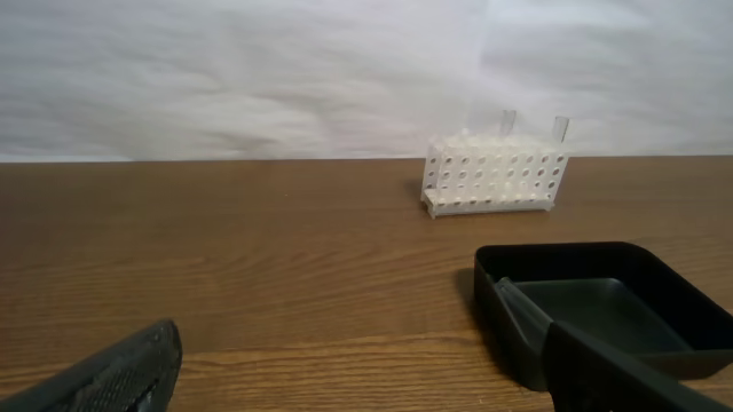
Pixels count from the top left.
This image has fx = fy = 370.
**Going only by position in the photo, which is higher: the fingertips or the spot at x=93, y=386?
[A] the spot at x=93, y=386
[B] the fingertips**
B

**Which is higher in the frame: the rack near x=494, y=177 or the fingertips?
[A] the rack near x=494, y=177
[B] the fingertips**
A

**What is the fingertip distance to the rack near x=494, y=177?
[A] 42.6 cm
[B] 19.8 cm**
A

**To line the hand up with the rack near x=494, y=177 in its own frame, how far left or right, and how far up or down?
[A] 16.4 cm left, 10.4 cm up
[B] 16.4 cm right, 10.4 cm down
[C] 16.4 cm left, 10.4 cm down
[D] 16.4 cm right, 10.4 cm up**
B

